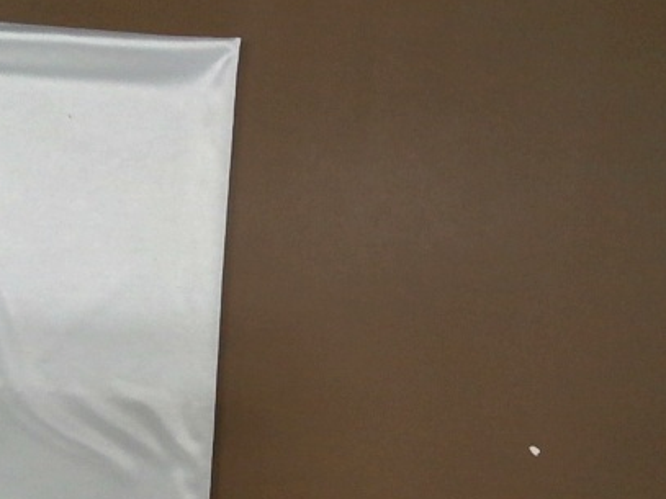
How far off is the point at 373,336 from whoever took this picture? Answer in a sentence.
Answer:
It's roughly 58.8cm from the lens.
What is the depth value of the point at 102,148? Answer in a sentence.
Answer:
That's 56.2cm.
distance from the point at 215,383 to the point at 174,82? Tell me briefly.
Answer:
Around 27.5cm, point to point.
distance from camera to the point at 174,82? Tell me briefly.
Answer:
Somewhere near 56.8cm.
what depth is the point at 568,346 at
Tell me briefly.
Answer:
Roughly 60.6cm from the viewpoint.
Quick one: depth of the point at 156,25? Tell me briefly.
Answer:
Roughly 56.9cm.
